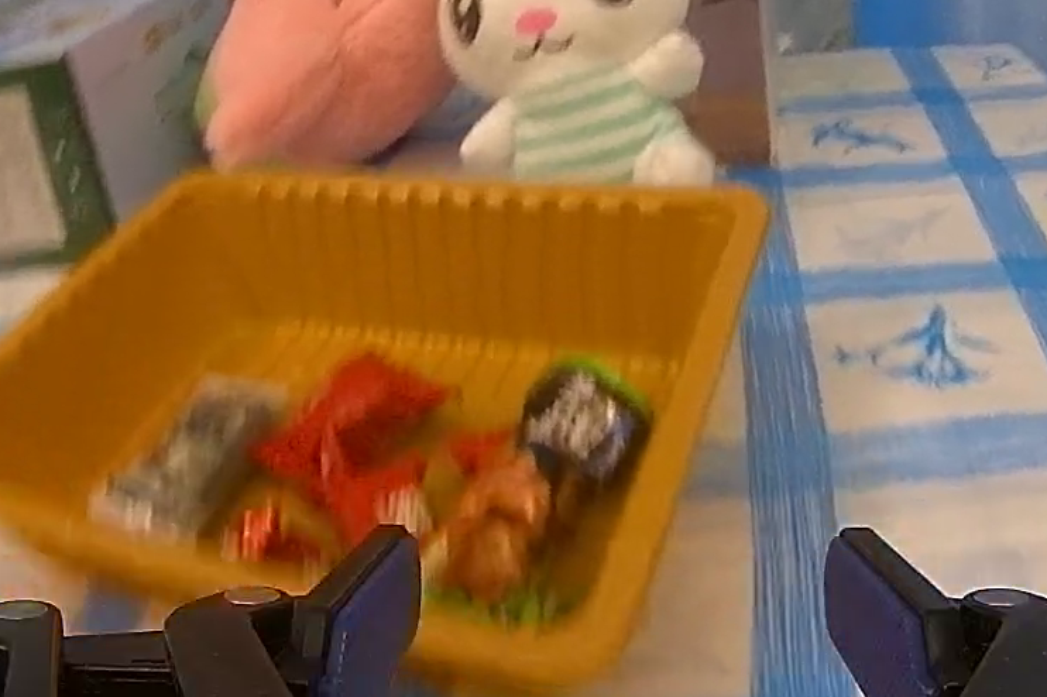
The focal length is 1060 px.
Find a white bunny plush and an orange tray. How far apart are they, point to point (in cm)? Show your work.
White bunny plush: at (558, 17), depth ≈ 45.8 cm
Orange tray: at (268, 278), depth ≈ 45.6 cm
Gap across the image ≈ 17.4 cm
Depth gap = 45.8 - 45.6 = 0.2 cm
Total distance = sqrt(gap across the image^2 + depth gap^2) = sqrt(17.4^2 + 0.2^2) = 17.4 cm
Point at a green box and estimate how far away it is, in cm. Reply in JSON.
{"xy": [9, 144], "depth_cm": 51.6}
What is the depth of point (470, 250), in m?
0.419
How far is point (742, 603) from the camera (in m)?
0.311
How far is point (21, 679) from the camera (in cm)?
7.2
